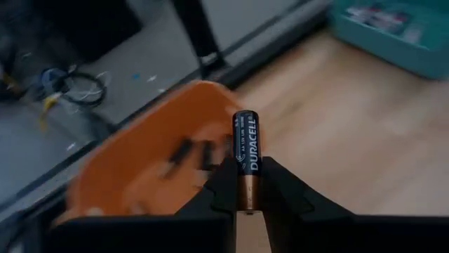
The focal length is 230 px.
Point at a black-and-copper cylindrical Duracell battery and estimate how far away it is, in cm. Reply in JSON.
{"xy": [247, 156], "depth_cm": 9.8}
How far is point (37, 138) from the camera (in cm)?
162.0
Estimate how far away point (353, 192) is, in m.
0.18
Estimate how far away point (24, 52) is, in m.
2.11
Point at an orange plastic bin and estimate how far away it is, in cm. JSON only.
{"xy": [134, 169], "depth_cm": 23.4}
